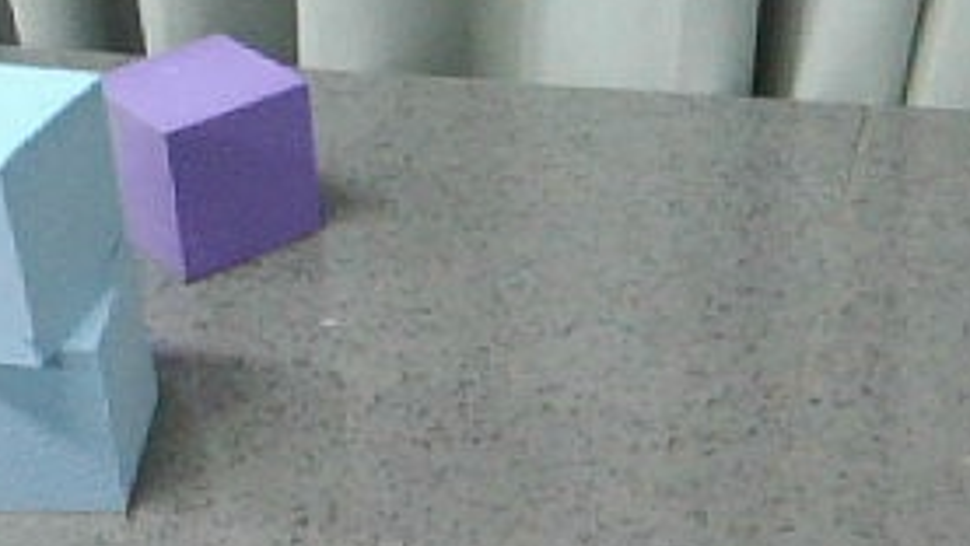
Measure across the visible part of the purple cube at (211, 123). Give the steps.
True size ≈ 8.3 cm
Opposite edges: (199, 42), (233, 263)
Size in pixels = sqrt((233 - 199)^2 + (263 - 42)^2) = 224 px
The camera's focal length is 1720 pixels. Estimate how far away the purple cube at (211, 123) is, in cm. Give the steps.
Distance from the camera = focal length * true size / size in pixels = 1720 * 8.3 / 224 = 63.7 cm
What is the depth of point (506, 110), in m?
0.705
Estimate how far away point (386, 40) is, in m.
0.752
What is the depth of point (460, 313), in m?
0.586
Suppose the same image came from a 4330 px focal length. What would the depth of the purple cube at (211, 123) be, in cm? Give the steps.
Distance from the camera = focal length * true size / size in pixels = 4330 * 8.3 / 224 = 160.4 cm
